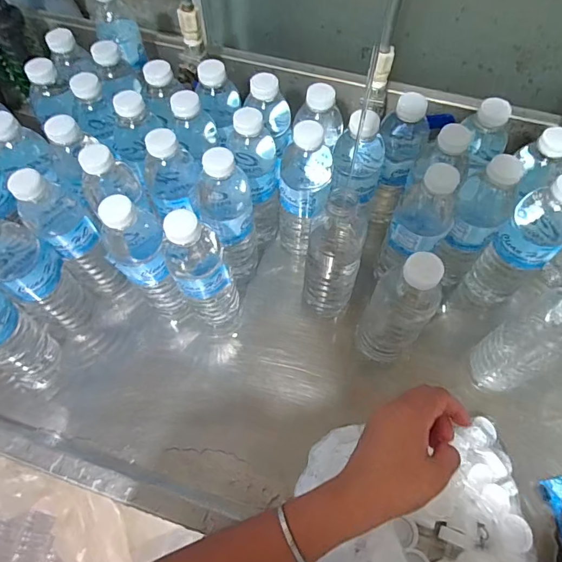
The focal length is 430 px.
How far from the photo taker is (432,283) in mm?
356

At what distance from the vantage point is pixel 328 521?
12.82 inches

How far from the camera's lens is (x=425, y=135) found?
490mm

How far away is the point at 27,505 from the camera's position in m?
0.730

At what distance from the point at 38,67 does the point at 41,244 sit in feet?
0.704

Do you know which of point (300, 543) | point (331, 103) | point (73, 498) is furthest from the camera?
point (73, 498)

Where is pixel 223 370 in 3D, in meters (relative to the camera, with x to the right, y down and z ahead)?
(-0.073, 0.113, 0.540)

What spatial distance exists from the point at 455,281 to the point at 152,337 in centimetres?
41.2

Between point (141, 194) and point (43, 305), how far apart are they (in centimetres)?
16.9

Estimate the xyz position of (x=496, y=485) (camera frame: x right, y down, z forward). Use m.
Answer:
(0.214, 0.203, 0.425)

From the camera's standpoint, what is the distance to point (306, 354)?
545 mm

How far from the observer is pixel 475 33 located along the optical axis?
2.011ft

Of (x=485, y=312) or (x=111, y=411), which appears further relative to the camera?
(x=485, y=312)

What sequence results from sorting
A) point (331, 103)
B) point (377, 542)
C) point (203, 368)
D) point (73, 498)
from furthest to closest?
point (73, 498)
point (203, 368)
point (331, 103)
point (377, 542)

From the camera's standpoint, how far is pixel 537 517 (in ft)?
1.488

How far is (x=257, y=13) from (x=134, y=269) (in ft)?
1.665

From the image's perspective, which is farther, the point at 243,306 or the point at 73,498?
the point at 73,498

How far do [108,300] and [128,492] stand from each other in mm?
252

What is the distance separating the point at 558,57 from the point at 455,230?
13.37 inches

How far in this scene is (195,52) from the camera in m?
0.575

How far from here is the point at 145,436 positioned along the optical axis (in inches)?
19.54

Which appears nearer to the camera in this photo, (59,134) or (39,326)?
(59,134)

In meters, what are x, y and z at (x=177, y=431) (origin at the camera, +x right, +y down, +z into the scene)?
(-0.122, 0.176, 0.503)
